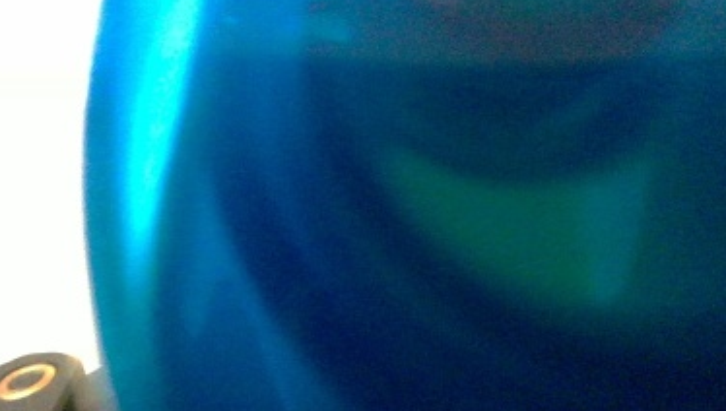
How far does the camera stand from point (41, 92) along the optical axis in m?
0.233

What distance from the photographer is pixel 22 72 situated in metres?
0.239

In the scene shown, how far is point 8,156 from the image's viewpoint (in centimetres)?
21.7

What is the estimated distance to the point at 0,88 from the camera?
23.5 cm

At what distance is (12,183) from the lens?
21.1 cm

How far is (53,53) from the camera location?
9.57 inches

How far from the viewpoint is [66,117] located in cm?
22.6

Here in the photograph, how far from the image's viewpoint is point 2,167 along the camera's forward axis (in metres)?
0.215

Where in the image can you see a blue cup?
(422, 221)
